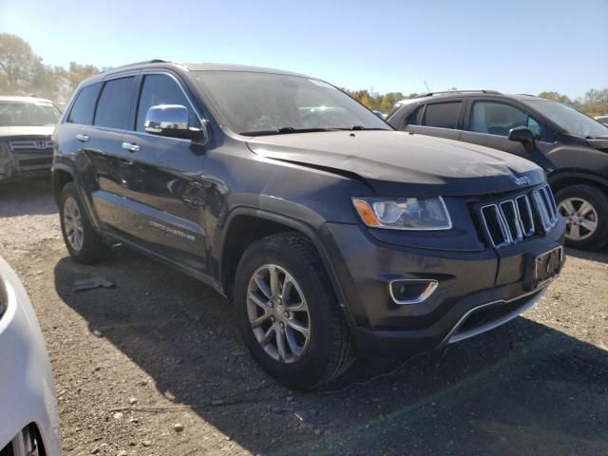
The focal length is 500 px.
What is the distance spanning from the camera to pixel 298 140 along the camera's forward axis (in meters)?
2.93

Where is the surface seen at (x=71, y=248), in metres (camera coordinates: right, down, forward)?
(-2.33, 0.21, 4.99)

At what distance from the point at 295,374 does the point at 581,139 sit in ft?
15.5

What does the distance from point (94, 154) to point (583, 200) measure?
5084 mm

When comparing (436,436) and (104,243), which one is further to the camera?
(104,243)

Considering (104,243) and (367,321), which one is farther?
(104,243)

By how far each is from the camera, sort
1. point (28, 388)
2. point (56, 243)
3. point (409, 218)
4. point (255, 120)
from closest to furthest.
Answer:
point (28, 388)
point (409, 218)
point (255, 120)
point (56, 243)

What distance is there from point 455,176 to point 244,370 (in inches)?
64.7

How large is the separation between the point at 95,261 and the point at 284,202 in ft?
10.3

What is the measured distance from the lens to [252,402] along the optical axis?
2.65 meters

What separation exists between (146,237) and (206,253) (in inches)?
34.7

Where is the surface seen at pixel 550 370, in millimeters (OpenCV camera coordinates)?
(1464, 849, 2949)

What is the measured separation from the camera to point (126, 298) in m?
4.06

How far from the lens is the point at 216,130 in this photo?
3051 millimetres

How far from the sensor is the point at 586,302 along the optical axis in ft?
13.1

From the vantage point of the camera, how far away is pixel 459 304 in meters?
2.26

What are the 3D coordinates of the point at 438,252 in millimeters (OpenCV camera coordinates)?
(597, 108, 2205)

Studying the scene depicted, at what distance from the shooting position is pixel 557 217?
9.93 ft

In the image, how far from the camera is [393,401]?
267cm

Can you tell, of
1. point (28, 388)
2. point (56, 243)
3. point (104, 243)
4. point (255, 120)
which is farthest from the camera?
point (56, 243)

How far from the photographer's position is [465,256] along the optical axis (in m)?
2.25

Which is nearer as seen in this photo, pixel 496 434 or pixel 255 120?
pixel 496 434

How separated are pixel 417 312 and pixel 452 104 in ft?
16.7
